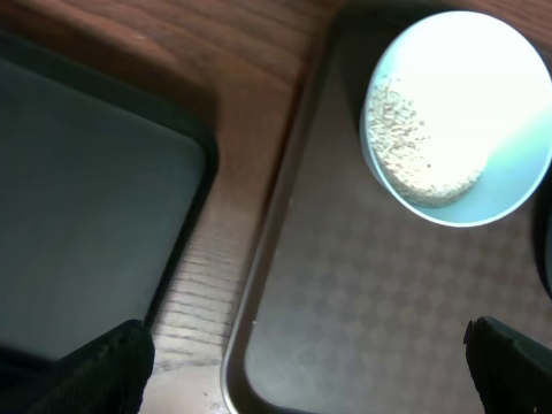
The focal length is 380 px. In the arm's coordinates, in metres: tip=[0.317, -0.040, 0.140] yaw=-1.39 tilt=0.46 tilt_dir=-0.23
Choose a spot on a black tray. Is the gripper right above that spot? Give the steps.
Black tray: pixel (77, 162)
Where the gripper would land: (259, 251)
Offset right in the picture ~ -0.107 m
Offset up in the picture ~ 0.055 m
Picture right, in the arm's axes = (cos(yaw), sin(yaw)) = (cos(-1.39), sin(-1.39)) = (0.180, -0.984)
Picture up, in the arm's axes = (-sin(yaw), cos(yaw)) = (0.984, 0.180)
Move = offset right * picture right + offset up * picture up = -0.107 * (0.180, -0.984) + 0.055 * (0.984, 0.180) = (0.035, 0.115) m
Goal = tip + move = (0.317, -0.040) + (0.035, 0.115) = (0.352, 0.075) m
Length of the move = sqrt(0.035**2 + 0.115**2) = 0.120 m
Lined up (within 0.02 m)? 0.120 >= 0.02, so no
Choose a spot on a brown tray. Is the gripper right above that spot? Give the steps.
Brown tray: pixel (374, 281)
Where the gripper would land: (259, 251)
Offset right in the picture ~ 0.078 m
Offset up in the picture ~ -0.021 m
Picture right, in the arm's axes = (cos(yaw), sin(yaw)) = (cos(-1.39), sin(-1.39)) = (0.180, -0.984)
Picture up, in the arm's axes = (-sin(yaw), cos(yaw)) = (0.984, 0.180)
Move = offset right * picture right + offset up * picture up = 0.078 * (0.180, -0.984) + (-0.021) * (0.984, 0.180) = (-0.007, -0.081) m
Goal = tip + move = (0.317, -0.040) + (-0.007, -0.081) = (0.310, -0.121) m
Length of the move = sqrt((-0.007)**2 + (-0.081)**2) = 0.081 m
Lined up (within 0.02 m)? 0.081 >= 0.02, so no
